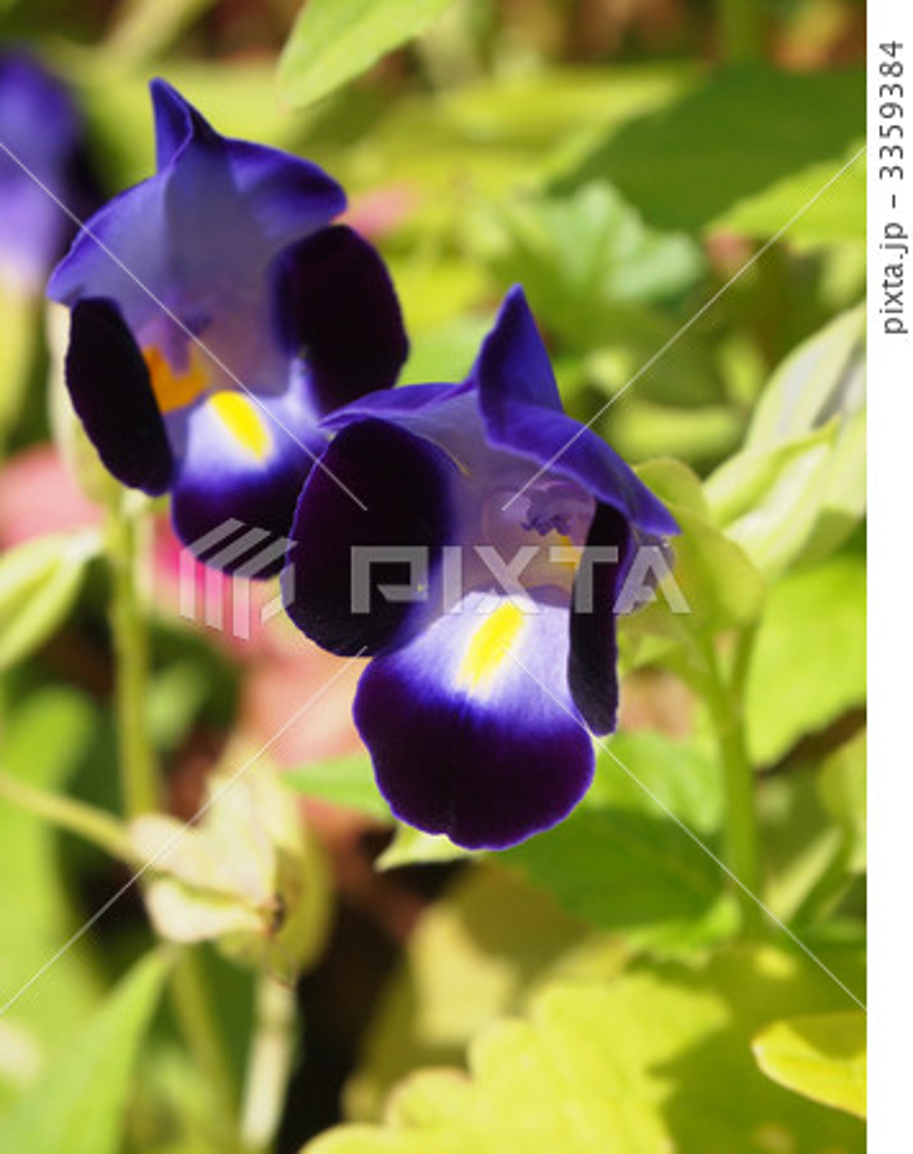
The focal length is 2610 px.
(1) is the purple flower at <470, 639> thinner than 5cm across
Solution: yes
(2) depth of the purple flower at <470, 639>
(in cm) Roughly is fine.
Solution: About 16cm.
